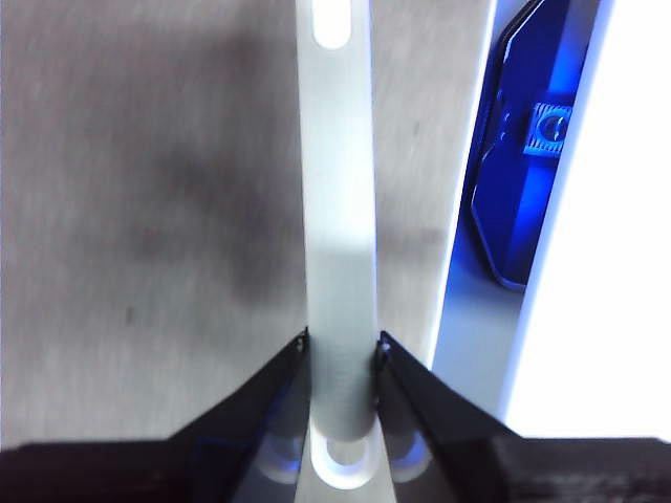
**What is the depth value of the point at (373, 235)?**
Close to 11.8 centimetres.

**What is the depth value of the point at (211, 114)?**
Close to 22.3 centimetres.

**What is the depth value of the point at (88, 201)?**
Close to 24.2 centimetres.

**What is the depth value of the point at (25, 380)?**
Close to 26.6 centimetres.

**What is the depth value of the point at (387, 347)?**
Close to 11.8 centimetres.

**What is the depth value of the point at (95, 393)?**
Close to 25.8 centimetres.

